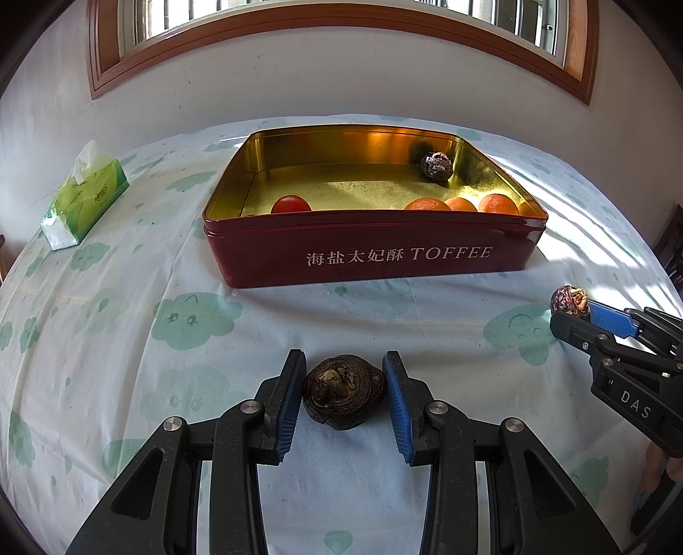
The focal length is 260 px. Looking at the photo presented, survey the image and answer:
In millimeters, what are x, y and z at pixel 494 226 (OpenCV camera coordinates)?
(95, -39, 141)

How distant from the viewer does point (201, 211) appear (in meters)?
0.22

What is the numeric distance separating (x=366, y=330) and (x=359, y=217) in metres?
0.06

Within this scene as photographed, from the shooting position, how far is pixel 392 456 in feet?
0.32

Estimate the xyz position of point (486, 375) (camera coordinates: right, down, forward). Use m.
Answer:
(0.079, 0.048, 0.123)

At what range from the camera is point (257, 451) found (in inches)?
2.48

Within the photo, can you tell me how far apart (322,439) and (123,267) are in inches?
8.35

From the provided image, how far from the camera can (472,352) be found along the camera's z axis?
0.435 ft

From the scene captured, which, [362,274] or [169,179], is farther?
[169,179]

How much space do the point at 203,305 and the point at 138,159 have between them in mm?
478

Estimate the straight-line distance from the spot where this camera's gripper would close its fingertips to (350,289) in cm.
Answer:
4.6

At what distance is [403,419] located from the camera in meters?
0.08

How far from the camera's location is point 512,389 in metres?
0.12

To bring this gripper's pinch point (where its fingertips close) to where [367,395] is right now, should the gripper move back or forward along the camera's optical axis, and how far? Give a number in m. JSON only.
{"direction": "back", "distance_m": 0.030}

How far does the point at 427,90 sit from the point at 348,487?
0.72 metres

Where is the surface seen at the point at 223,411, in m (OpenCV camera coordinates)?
(-0.058, 0.060, 0.108)

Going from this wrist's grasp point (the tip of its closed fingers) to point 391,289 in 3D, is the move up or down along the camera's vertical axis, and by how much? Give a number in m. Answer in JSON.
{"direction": "up", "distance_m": 0.034}

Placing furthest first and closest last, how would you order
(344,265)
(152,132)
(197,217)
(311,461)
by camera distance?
1. (152,132)
2. (197,217)
3. (344,265)
4. (311,461)

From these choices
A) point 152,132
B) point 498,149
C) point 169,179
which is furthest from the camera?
point 152,132

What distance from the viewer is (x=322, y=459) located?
0.320 feet

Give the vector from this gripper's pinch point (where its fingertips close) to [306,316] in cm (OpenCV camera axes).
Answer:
(-2.0, -1.9, 1.6)

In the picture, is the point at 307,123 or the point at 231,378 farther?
the point at 307,123

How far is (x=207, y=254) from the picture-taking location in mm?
178

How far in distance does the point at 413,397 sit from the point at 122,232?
0.30 meters

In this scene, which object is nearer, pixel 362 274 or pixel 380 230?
pixel 380 230

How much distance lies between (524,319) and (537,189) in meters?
0.28

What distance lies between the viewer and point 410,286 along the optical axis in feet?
0.53
